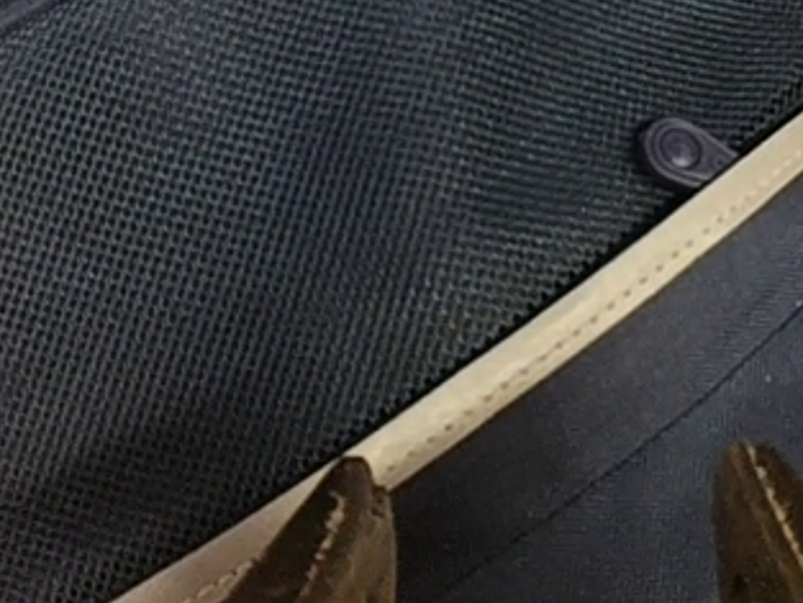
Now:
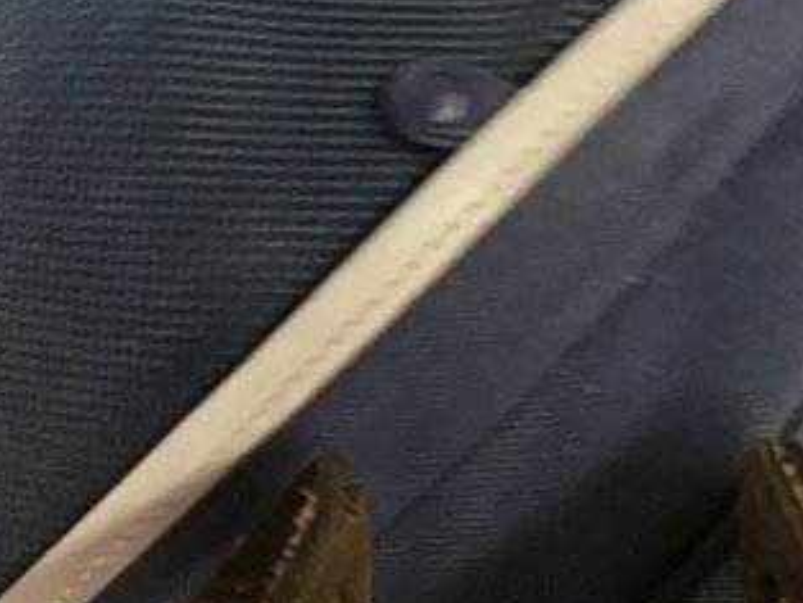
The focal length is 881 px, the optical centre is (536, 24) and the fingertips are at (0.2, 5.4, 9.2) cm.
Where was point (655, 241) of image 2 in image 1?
out of view
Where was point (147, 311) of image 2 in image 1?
[438, 272]
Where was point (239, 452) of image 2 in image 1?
[503, 399]
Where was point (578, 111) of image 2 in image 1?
[777, 176]
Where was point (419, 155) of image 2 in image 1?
[661, 188]
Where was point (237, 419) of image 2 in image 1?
[511, 370]
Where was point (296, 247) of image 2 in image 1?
[563, 243]
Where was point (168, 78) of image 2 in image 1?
[459, 95]
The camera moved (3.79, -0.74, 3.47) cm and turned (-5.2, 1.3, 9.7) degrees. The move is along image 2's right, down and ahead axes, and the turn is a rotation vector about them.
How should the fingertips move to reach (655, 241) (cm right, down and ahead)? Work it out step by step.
Same point in image 1: out of view, so can't triangulate
Depth by eye ~ 11.8 cm
Right of the camera = (x - centre x) * depth / focal length = (655 - 536) * 11.8 / 881 = 1.6 cm
Down from the camera = (y - centre y) * depth / focal length = (241 - 24) * 11.8 / 881 = 2.9 cm
Offset = (right, down, depth) - fingertips = (1.6, 2.9, 11.8) - (0.2, 5.4, 9.2) = (1.4, -2.5, 2.6) cm
If I closed now, would that point be between the fingertips? no
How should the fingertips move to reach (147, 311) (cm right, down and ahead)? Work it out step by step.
Same point in image 1: (438, 272)
Lens distortion: too large to triangulate
Depth by eye ~ 10.7 cm
Right of the camera ~ -5.3 cm
Down from the camera ~ 3.9 cm
Offset = (right, down, depth) - fingertips = (-5.3, 3.9, 10.7) - (0.2, 5.4, 9.2) = (-5.5, -1.5, 1.5) cm
If I closed now, would that point be between the fingertips? no
